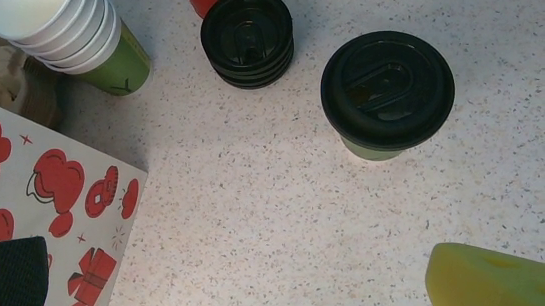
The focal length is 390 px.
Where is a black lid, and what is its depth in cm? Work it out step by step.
Pixel: (388, 83)
Endpoints: (322, 79), (452, 101)
Apparent span = √((452 − 322)² + (101 − 79)²) = 132 px
True span ≈ 8.7 cm
Depth = focal length × true span ÷ apparent span = 390 × 8.7 ÷ 132 = 25.7 cm
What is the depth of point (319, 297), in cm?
34.3
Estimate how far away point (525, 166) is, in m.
0.33
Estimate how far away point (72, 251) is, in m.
0.32
